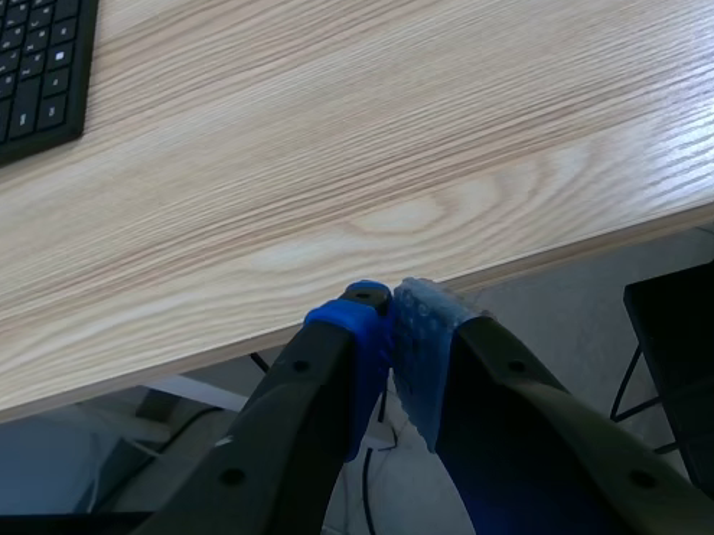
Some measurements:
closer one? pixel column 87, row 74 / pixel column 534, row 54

That's pixel column 534, row 54.

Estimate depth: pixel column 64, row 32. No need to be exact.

About 32 cm.

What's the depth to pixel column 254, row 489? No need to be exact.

Roughly 6 cm.

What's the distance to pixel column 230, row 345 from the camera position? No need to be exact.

Pixel column 230, row 345 sits about 22 cm away.

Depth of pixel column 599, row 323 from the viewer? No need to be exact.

84 cm, roughly.

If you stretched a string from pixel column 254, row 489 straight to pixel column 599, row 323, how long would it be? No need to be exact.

Straight line: 87 cm.

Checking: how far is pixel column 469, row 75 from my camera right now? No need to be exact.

Somewhere near 22 cm.

